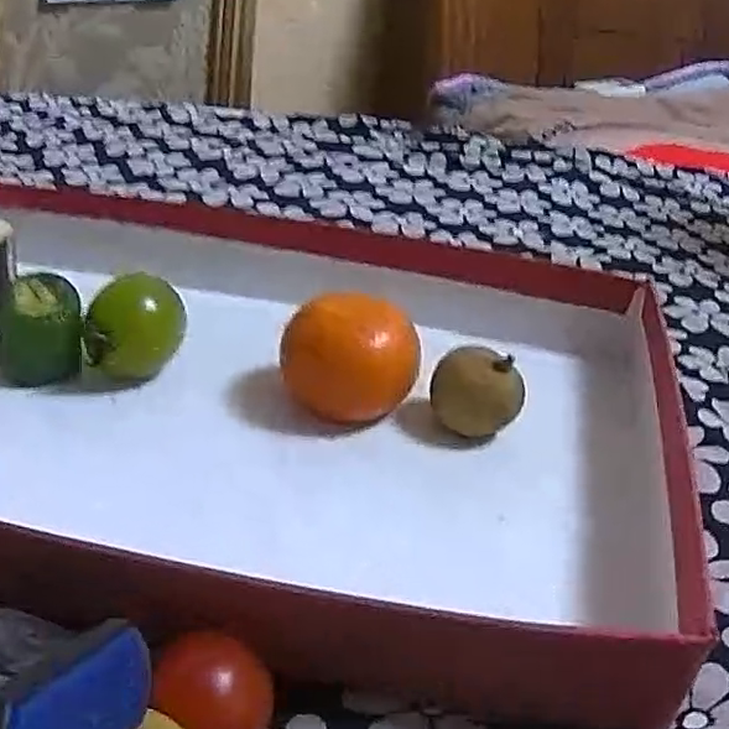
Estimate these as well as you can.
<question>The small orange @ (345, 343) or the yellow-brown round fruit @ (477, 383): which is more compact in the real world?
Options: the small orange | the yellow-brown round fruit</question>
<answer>the yellow-brown round fruit</answer>
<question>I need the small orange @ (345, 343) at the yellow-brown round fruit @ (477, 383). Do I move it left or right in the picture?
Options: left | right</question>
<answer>right</answer>
